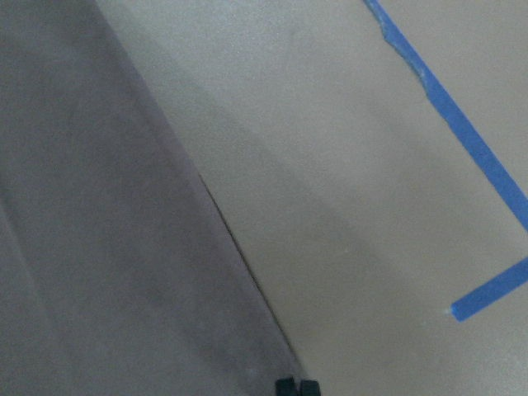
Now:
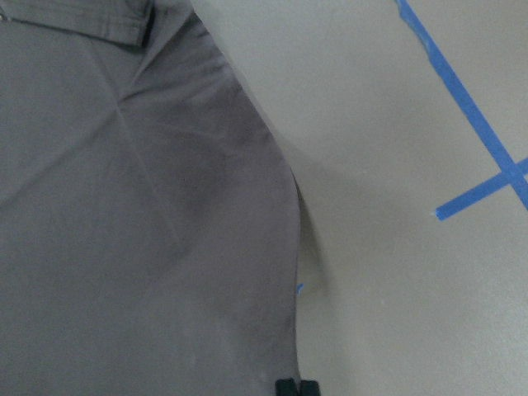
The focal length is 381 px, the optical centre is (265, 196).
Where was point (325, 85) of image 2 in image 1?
[287, 130]
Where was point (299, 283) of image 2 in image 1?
out of view
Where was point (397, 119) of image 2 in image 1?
[388, 176]
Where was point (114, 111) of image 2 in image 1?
out of view
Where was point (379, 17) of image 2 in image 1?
[355, 40]
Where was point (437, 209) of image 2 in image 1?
[454, 304]
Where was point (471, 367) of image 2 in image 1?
out of view
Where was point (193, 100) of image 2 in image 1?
[99, 151]
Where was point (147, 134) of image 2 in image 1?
[28, 200]
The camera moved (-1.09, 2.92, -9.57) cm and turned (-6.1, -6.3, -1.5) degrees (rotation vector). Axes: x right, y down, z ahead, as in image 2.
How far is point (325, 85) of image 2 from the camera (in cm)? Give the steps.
Match in image 1: (287, 130)
Lens distortion: small
Without the rotation = (287, 130) rotated by (6.1, 6.3, 1.5) degrees = (333, 87)
Shift in x = 333 - 325 = 8 px, too small to triangulate
Depth by eye: about 30.6 cm
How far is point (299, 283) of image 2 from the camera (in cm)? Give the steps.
Match in image 1: out of view, so can't triangulate
Depth by eye: about 31.1 cm
